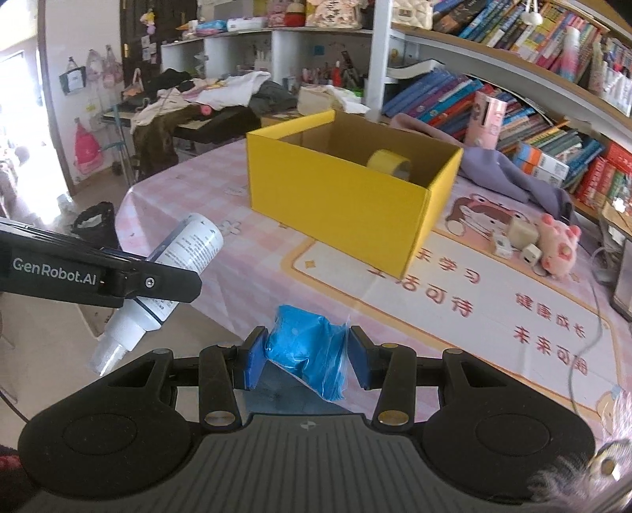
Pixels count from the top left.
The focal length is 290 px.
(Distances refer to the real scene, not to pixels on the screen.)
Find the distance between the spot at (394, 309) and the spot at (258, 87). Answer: 78.5 cm
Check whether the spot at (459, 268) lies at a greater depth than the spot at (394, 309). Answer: yes
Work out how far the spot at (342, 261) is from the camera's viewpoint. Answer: 34.8 cm
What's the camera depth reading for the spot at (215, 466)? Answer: 4.2 cm
